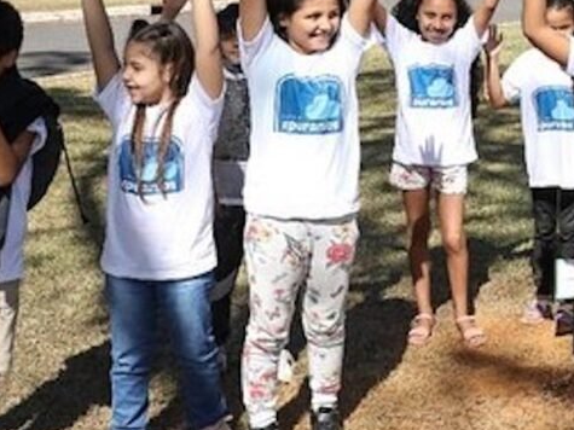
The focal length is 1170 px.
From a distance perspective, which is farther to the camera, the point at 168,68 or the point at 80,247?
the point at 80,247

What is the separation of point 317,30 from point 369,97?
7.53 m

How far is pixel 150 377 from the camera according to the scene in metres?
4.97

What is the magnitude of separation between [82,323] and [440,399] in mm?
1864

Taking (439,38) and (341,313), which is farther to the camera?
(439,38)

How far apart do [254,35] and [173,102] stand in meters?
0.34

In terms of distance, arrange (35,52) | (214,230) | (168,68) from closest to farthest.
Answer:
(168,68) < (214,230) < (35,52)

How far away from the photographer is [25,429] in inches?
184

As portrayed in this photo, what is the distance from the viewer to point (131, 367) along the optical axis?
4.17m

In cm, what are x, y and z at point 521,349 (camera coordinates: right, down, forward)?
(105, 61, 524)

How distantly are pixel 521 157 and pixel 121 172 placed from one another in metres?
5.46

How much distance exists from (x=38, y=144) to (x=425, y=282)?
2107mm

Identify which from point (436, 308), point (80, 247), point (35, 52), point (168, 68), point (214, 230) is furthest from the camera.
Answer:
point (35, 52)

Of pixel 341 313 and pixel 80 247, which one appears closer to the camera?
pixel 341 313

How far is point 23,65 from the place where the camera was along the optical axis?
1456cm

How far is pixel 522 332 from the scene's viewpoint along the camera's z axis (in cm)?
543

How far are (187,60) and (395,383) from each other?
1.75 m

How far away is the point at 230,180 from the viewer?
15.5 feet

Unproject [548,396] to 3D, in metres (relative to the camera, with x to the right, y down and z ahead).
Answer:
(1.05, 0.74, 4.73)

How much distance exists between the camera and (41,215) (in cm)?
759

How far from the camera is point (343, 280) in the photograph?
4.16 m

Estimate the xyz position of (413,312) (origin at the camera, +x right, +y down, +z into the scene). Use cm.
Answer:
(62, 48, 580)

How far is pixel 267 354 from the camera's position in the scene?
4.15 m
